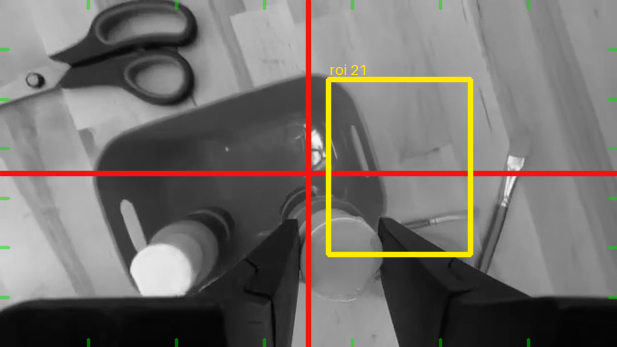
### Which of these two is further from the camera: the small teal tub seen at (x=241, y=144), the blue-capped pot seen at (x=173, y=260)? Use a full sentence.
Of the small teal tub seen at (x=241, y=144) and the blue-capped pot seen at (x=173, y=260), the camera is farther from the small teal tub.

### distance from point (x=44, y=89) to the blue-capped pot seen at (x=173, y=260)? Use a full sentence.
The direct distance between point (x=44, y=89) and the blue-capped pot seen at (x=173, y=260) works out to 7.2 inches.

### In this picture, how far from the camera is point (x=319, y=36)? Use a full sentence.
The camera is separated from point (x=319, y=36) by 9.2 inches.

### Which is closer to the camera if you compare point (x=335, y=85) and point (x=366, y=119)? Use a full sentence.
In the comparison between point (x=335, y=85) and point (x=366, y=119), the closer to the camera is point (x=335, y=85).

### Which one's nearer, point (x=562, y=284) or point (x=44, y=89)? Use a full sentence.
Point (x=562, y=284) and point (x=44, y=89) differ in depth, and the closer of them is point (x=44, y=89).

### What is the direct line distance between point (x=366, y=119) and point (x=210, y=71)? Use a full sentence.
The real-world distance between point (x=366, y=119) and point (x=210, y=71) is approximately 4.8 inches.

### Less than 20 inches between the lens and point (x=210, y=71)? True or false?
true

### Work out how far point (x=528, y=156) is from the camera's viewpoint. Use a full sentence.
Point (x=528, y=156) has a depth from the camera of 9.8 inches.

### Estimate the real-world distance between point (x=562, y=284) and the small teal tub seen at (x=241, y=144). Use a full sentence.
Point (x=562, y=284) and the small teal tub seen at (x=241, y=144) sit about 11.2 inches from each other.

